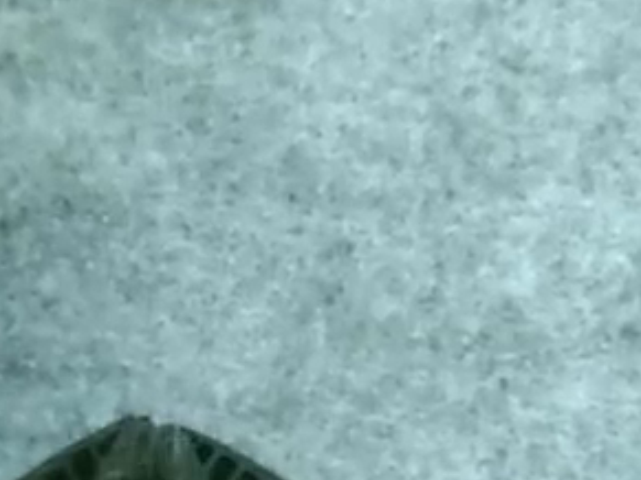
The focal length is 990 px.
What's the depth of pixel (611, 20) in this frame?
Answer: 14.6 cm.
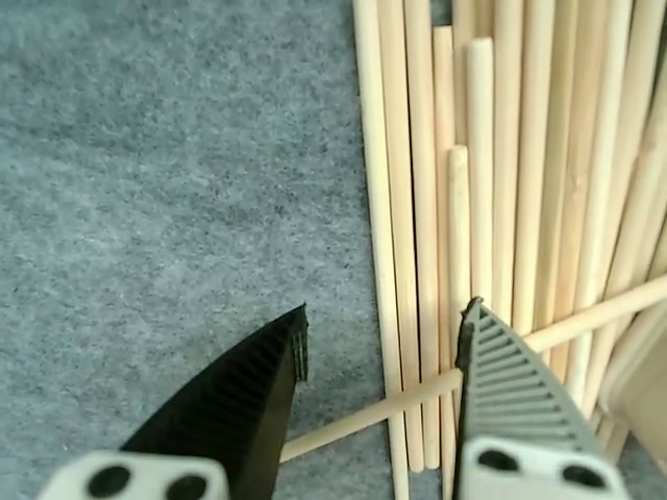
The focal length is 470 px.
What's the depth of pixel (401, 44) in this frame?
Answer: 10.7 cm.
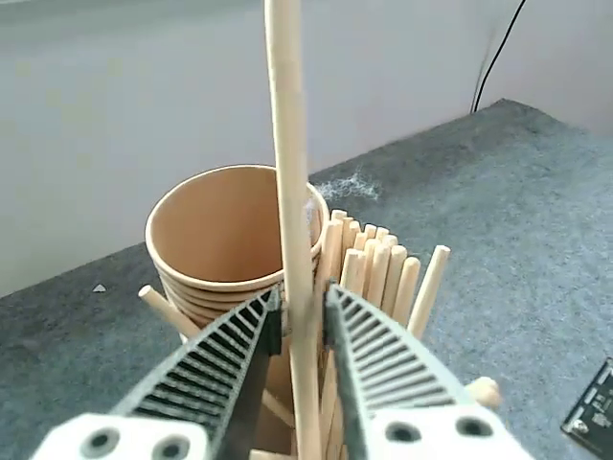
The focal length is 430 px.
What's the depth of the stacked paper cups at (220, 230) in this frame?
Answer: 21.9 cm.
